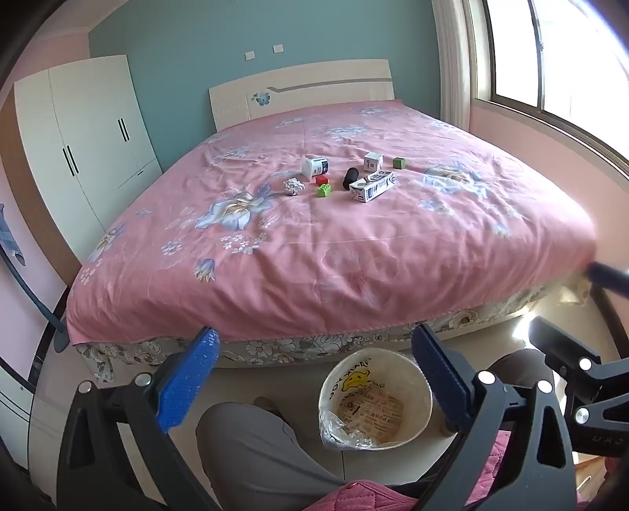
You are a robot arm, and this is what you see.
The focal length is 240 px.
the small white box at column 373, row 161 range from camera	645 mm
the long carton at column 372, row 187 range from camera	529 mm
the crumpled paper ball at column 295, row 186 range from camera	610 mm
